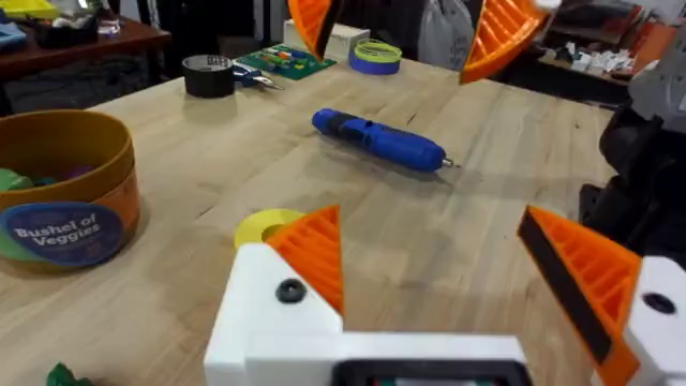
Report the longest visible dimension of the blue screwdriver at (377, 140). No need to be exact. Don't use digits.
Twenty-two centimetres.

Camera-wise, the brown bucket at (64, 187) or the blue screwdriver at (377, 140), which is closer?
The brown bucket.

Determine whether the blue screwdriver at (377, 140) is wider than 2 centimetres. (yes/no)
Yes.

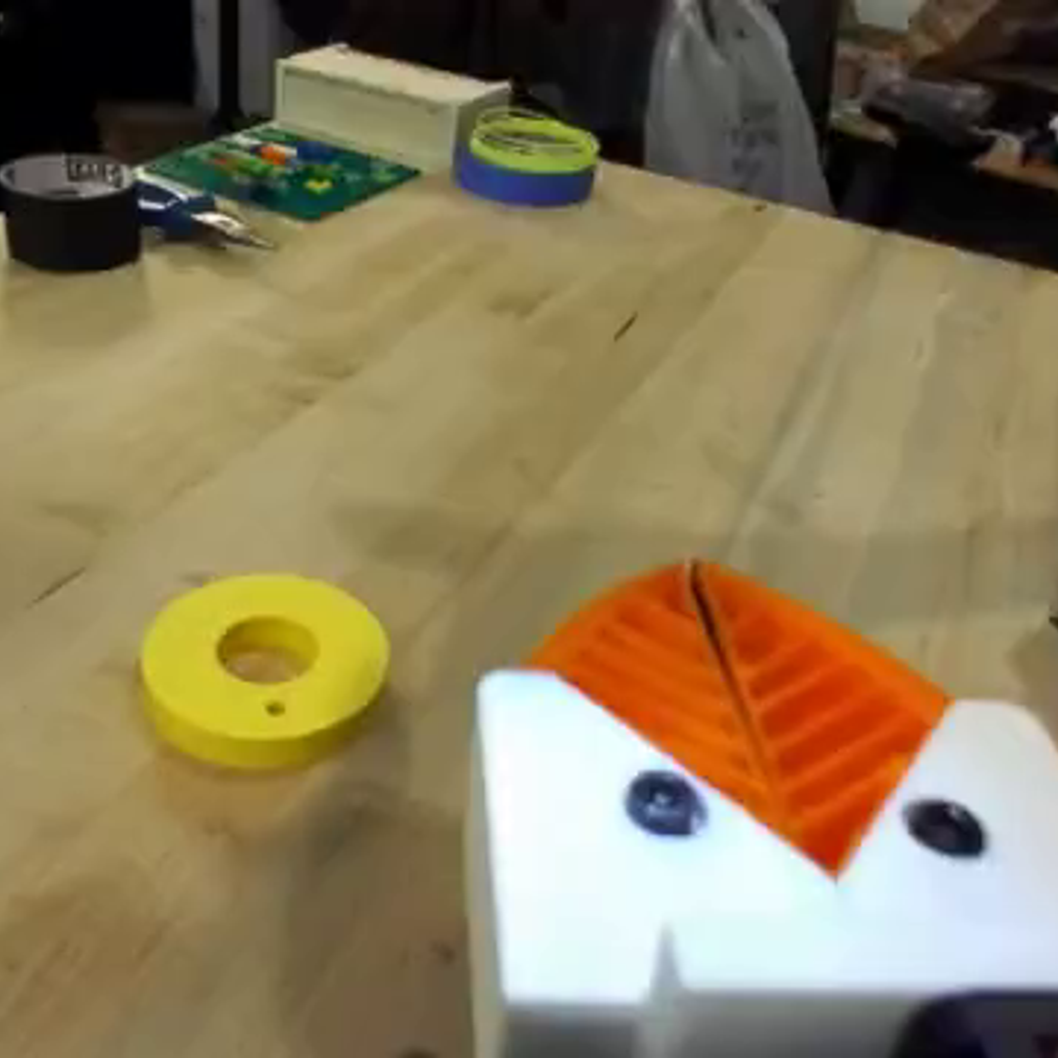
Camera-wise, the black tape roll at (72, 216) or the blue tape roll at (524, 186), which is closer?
The black tape roll.

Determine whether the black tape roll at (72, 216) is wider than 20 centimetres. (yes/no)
No.

